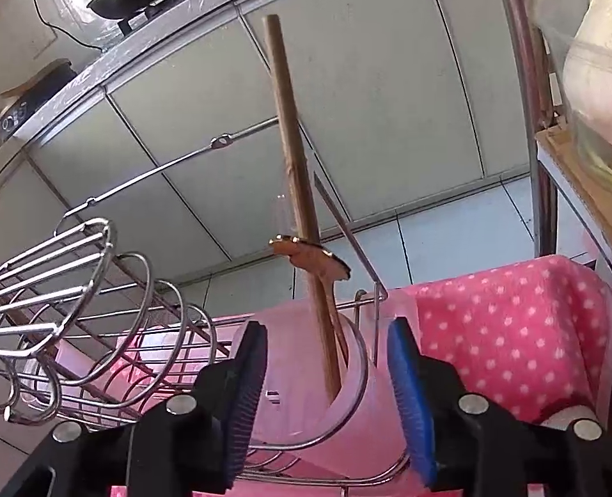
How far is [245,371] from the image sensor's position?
3.85 inches

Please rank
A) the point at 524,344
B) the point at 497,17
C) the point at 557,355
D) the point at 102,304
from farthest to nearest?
1. the point at 102,304
2. the point at 497,17
3. the point at 524,344
4. the point at 557,355

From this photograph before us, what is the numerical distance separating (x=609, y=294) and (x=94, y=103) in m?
1.075

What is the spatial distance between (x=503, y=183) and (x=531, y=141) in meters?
0.686

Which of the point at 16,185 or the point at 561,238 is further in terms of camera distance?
the point at 16,185

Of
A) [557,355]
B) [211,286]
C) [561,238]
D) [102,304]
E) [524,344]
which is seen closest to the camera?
[557,355]

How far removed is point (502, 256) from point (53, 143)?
1.250m

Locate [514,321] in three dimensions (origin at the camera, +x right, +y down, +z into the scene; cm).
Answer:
(15.8, 5.8, 26.8)

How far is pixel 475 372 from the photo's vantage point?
0.868 ft

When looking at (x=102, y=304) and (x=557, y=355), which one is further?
(x=102, y=304)

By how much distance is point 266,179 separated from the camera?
1019 mm

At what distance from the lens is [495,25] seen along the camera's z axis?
0.692 metres

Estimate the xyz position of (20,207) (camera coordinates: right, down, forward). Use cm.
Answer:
(-81.7, -10.4, 90.5)

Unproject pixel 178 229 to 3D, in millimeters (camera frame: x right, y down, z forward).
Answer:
(-385, -53, 1150)

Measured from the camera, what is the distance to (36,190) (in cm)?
97.0

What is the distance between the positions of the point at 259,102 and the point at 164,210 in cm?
44.2

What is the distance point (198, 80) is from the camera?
82.4 cm

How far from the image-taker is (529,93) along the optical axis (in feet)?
1.174

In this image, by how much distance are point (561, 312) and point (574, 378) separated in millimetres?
57

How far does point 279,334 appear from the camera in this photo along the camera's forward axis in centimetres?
16.3

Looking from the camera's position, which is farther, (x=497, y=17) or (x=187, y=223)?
(x=187, y=223)

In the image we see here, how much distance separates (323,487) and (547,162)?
391mm

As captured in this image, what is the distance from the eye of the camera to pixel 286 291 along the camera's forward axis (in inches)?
44.33
